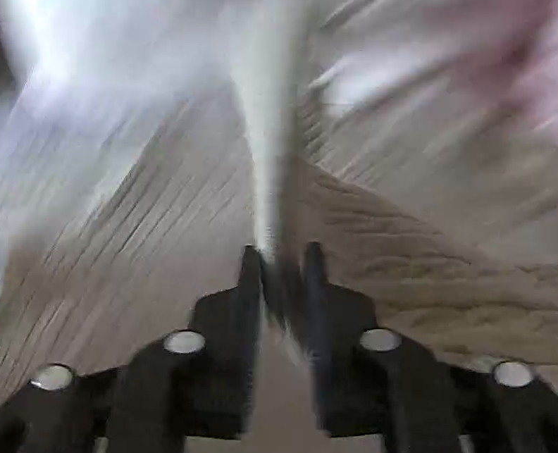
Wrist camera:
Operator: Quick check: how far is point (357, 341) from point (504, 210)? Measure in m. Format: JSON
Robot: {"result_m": 0.133}
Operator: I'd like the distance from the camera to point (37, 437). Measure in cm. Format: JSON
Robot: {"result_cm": 5.7}
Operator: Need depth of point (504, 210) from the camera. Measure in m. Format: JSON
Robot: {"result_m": 0.179}
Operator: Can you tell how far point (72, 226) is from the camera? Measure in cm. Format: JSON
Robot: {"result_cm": 28.6}
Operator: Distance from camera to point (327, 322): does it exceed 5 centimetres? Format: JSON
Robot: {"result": true}
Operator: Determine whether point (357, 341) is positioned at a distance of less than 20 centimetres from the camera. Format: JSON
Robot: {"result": true}
